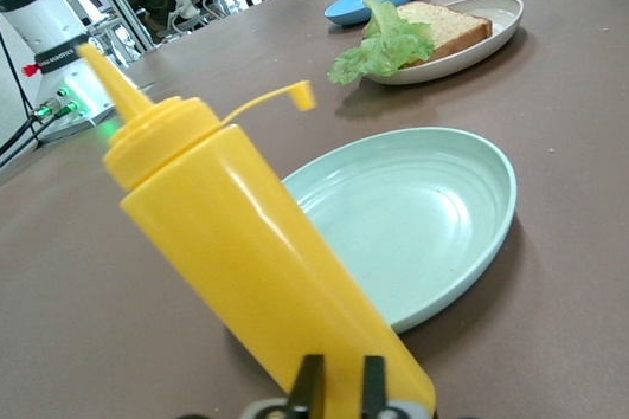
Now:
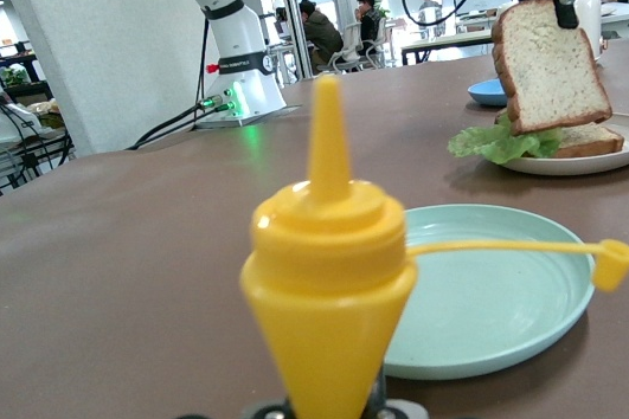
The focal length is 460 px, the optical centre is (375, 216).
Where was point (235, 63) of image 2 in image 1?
[56, 56]
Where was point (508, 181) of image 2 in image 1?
[399, 97]
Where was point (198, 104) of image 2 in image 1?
[32, 116]
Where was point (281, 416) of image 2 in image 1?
on the gripper
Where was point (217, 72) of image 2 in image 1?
[39, 73]
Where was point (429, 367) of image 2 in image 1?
[389, 319]
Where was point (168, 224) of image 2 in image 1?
[53, 263]
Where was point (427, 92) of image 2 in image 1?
[284, 29]
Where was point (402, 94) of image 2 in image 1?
[258, 37]
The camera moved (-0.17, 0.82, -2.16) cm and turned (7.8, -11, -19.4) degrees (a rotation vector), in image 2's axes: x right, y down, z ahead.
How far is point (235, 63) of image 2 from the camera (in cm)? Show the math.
Same point in image 1: (56, 56)
Lens distortion: small
Corrected for the turn = (56, 56) rotated by (-7.8, 11, 19.4) degrees = (232, 64)
Shift in x = 232 - 235 = -3 px, too small to triangulate
Depth by eye ≈ 106.1 cm
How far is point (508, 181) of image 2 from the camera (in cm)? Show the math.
Same point in image 1: (399, 97)
Lens distortion: small
Corrected for the turn = (399, 97) rotated by (-7.8, 11, 19.4) degrees = (515, 188)
Shift in x = 515 - 508 = 7 px, too small to triangulate
Depth by eye ≈ 49.3 cm
